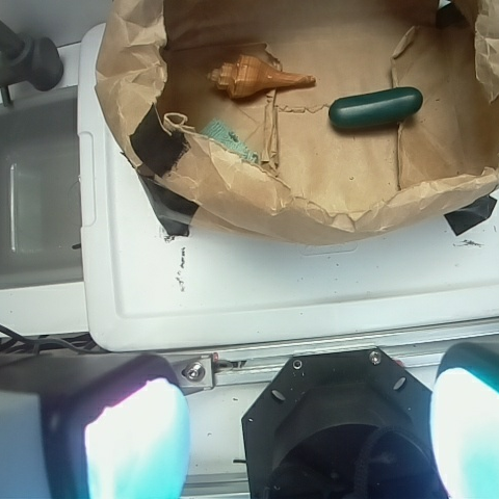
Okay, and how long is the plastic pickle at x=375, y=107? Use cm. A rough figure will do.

around 7 centimeters

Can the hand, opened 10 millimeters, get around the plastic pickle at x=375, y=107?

no

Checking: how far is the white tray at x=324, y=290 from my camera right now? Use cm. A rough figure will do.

Maybe 28 centimeters.

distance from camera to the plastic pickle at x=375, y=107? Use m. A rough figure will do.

Estimated at 0.27 meters.

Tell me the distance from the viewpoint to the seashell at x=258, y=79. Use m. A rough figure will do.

The seashell at x=258, y=79 sits about 0.27 meters away.

